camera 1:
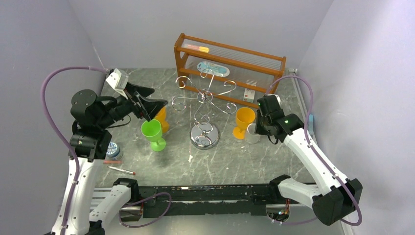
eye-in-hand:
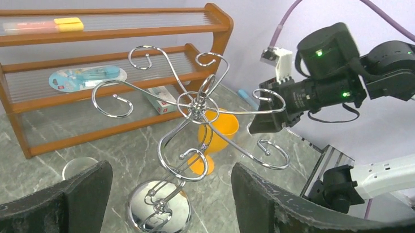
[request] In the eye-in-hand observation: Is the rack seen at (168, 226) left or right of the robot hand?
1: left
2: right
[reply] 1
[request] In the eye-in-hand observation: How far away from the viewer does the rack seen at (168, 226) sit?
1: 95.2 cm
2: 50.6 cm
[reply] 2
